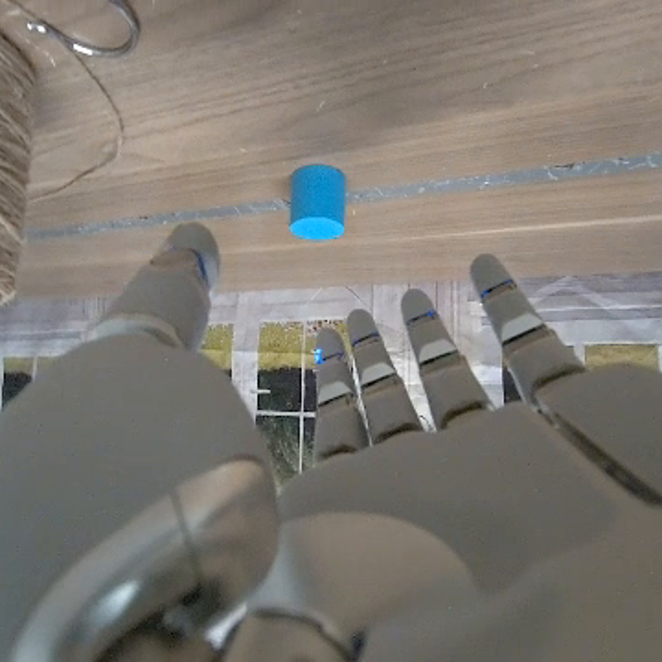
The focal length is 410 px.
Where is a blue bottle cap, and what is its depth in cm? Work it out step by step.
Pixel: (319, 203)
Edges: (289, 202), (344, 202)
Size in pixels = 344 − 289 = 55 px
Physical size ≈ 3.9 cm
Depth = focal length × physical size ÷ size in pixels = 410 × 3.9 ÷ 55 = 29.1 cm
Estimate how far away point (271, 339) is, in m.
0.616
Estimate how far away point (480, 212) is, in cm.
34.0
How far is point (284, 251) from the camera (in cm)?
45.3
